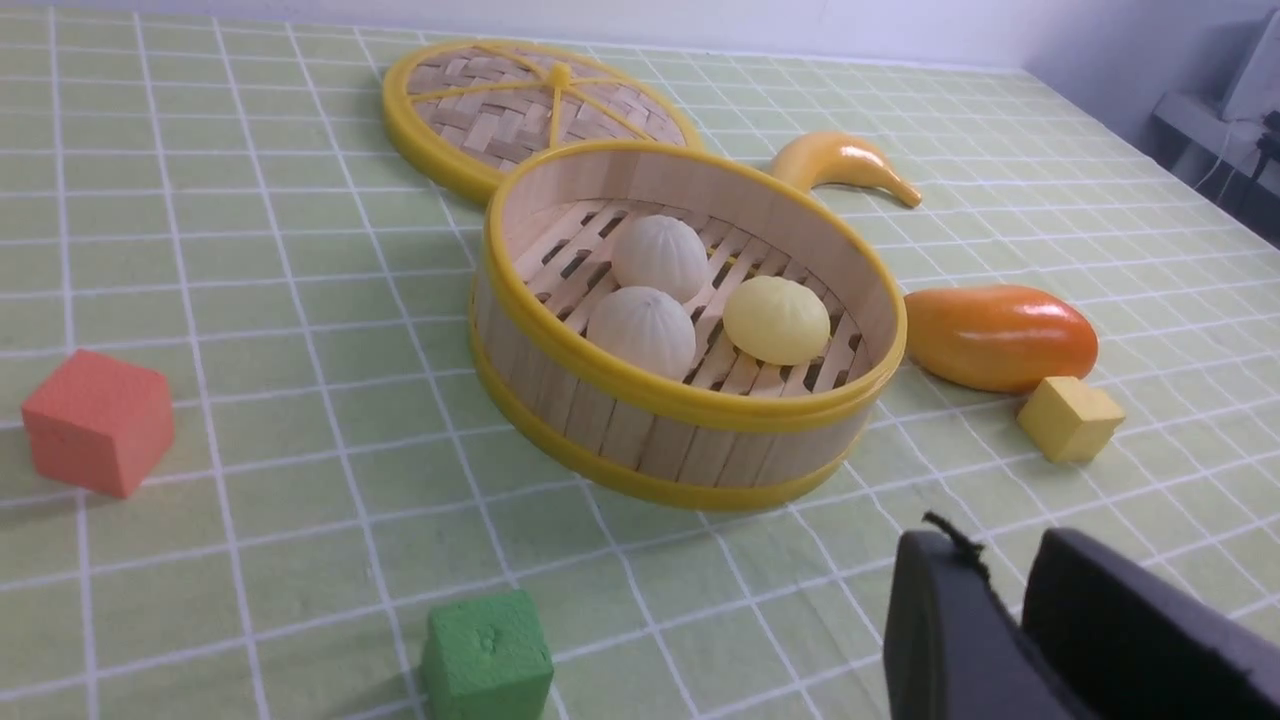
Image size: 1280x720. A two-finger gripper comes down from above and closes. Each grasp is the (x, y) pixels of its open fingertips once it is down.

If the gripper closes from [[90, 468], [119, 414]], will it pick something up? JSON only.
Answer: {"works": false, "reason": "too_narrow"}

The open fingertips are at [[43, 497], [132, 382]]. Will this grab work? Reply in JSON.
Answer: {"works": true}

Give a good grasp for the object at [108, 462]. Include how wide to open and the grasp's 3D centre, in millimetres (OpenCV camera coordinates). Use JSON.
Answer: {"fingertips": [[17, 416], [195, 459]], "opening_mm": 65, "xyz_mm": [-203, 25, 342]}

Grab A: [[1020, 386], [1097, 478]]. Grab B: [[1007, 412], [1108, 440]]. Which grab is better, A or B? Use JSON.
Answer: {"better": "B", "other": "blocked"}

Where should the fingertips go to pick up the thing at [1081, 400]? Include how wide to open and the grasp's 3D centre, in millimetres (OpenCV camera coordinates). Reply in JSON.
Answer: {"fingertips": [[1005, 429], [1118, 438]], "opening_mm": 81, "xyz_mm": [240, 36, 520]}

